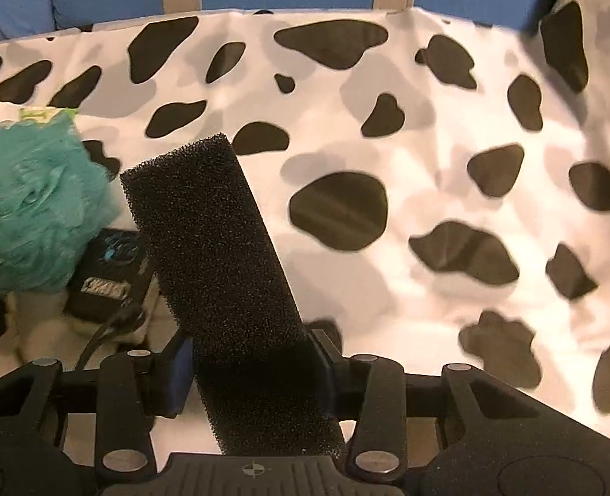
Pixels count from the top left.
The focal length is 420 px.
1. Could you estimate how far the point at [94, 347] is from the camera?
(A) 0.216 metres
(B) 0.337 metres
(A) 0.216 metres
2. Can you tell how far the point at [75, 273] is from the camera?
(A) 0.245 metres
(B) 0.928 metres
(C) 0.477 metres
(A) 0.245 metres
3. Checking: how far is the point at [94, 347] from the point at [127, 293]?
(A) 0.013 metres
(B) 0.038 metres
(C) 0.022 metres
(B) 0.038 metres
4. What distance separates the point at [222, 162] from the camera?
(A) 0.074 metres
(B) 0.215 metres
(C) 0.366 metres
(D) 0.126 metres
(D) 0.126 metres
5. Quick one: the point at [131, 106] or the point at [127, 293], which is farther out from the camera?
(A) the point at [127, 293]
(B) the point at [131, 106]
(B) the point at [131, 106]
